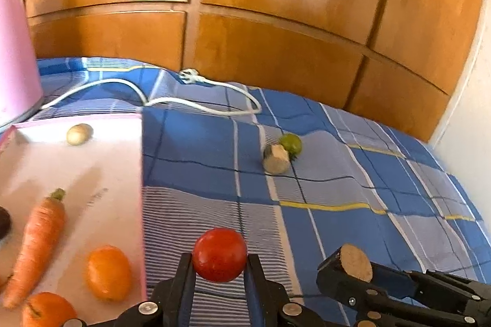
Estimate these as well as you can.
Rejecting the object shown lower in the frame, which of the red tomato near (219, 254) or the green fruit near (290, 143) would be chosen?
Answer: the green fruit
If something moved straight from the lens to each object at the same pace, which trip, to the green fruit near (290, 143) or the red tomato near (219, 254), would be slower?
Answer: the green fruit
